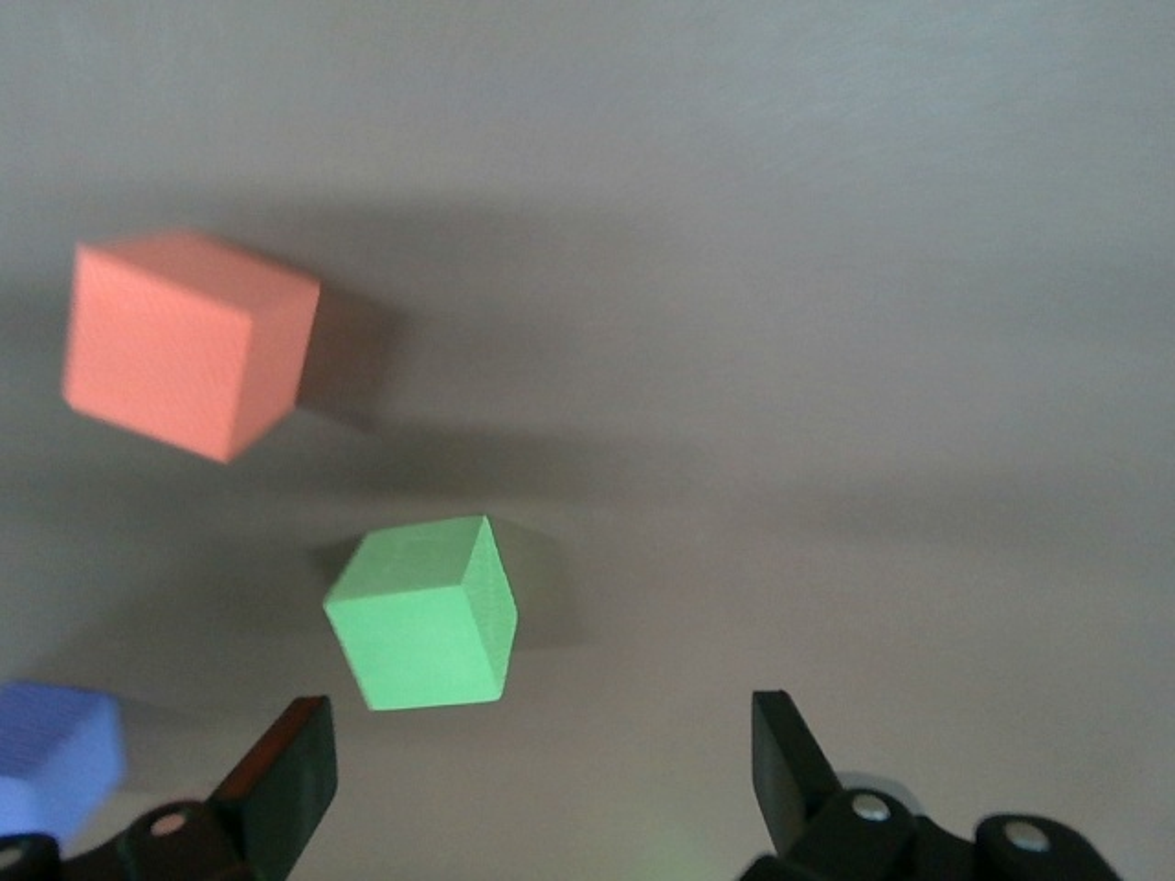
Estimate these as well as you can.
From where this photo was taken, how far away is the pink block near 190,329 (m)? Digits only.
0.242
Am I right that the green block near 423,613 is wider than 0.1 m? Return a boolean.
false
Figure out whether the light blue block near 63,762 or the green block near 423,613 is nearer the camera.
green block
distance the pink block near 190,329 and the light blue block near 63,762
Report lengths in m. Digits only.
0.263
